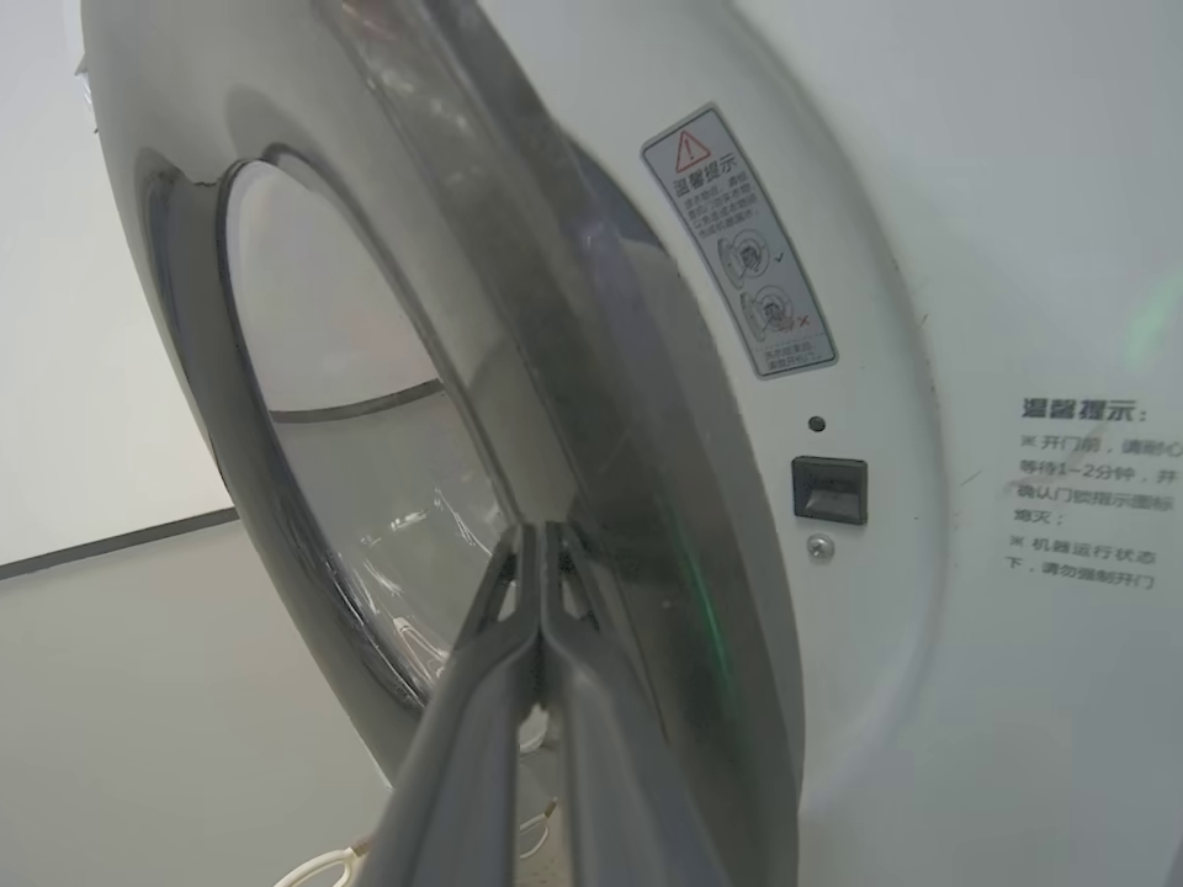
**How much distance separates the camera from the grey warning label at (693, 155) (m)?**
0.165 metres.

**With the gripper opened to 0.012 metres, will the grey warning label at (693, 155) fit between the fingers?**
No.

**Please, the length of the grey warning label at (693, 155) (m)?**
0.077 metres.

